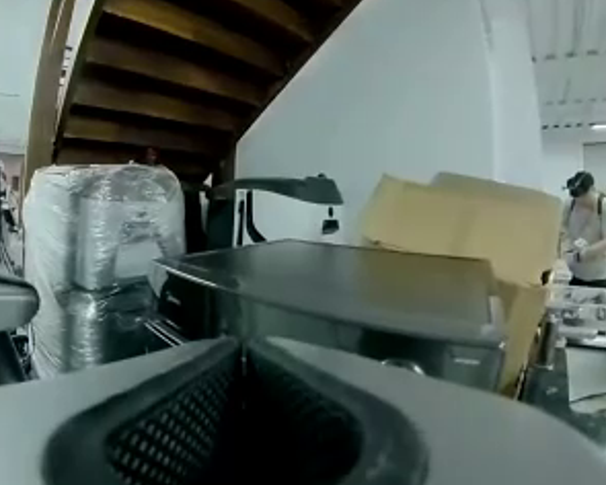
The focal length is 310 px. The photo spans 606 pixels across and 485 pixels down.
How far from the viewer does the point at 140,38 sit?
114.3 cm

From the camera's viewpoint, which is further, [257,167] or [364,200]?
[257,167]

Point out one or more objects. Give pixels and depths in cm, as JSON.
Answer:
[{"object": "machine", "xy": [331, 290], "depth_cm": 47.1}]

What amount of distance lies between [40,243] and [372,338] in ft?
3.714

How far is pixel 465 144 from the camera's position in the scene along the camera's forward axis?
1.316 meters

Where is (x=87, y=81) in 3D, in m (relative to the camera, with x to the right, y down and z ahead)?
(-1.083, -0.792, 1.191)

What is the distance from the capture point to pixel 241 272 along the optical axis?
0.552 m

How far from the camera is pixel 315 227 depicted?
1.395 metres

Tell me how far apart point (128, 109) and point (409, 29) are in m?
1.566

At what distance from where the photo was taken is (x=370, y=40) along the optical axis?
1.447 meters

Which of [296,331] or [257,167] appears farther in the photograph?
[257,167]

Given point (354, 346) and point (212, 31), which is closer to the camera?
point (354, 346)

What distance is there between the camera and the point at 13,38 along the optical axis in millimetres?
1709

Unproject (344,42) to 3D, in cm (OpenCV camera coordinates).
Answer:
(26.6, -110.6, 152.6)

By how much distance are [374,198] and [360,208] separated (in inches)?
24.42

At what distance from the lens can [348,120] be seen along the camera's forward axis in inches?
62.87

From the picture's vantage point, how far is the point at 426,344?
0.322 meters

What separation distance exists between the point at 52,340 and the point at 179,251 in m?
0.561
